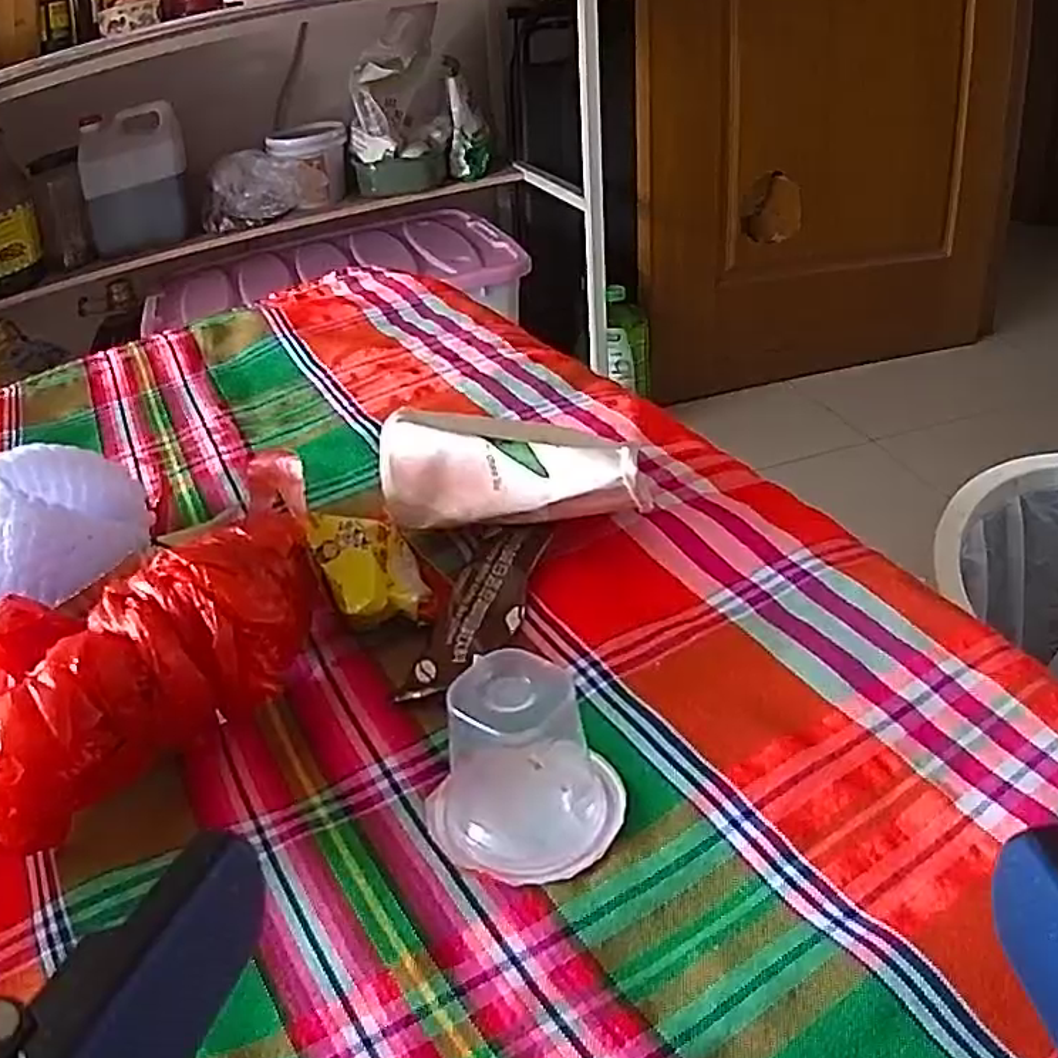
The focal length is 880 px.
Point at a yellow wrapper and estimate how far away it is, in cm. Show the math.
Position in the image: (363, 572)
Endpoints: (344, 515), (394, 619)
Apparent span = sqrt((394 - 344)^2 + (619 - 515)^2) = 115 px
Actual span: about 3.4 cm
Distance = focal length * actual span / apparent span = 880 * 3.4 / 115 = 26.0 cm
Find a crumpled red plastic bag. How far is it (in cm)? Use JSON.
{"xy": [142, 671], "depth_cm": 18.5}
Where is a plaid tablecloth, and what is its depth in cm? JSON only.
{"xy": [640, 1027], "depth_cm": 16.1}
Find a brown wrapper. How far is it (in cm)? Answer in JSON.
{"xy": [484, 600], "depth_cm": 25.8}
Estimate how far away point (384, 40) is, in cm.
100.2
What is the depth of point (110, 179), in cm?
99.3
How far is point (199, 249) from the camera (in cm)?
109.4
